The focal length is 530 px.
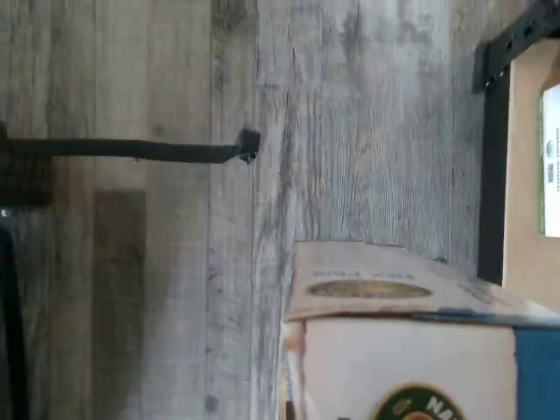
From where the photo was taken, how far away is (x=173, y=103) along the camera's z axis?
0.56m

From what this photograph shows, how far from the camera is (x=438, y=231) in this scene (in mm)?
546

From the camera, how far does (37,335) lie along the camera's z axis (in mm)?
560

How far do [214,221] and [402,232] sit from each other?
197mm

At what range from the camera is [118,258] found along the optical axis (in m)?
0.56

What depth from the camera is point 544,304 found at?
463 millimetres

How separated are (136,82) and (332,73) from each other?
206mm

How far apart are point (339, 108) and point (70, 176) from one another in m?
0.29

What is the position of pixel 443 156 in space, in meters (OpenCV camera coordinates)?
(0.161, -0.065, 0.547)

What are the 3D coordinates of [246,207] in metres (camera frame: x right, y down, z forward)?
(-0.043, -0.012, 0.552)

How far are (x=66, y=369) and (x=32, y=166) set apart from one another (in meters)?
0.23

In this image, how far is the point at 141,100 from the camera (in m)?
0.56

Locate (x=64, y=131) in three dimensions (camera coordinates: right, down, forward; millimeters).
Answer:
(-236, -93, 562)

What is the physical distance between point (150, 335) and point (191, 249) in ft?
0.32

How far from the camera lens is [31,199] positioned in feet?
1.50

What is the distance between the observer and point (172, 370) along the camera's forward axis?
55.3 cm

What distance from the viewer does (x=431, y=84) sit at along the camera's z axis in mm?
548

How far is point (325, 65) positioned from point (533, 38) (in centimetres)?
20.6
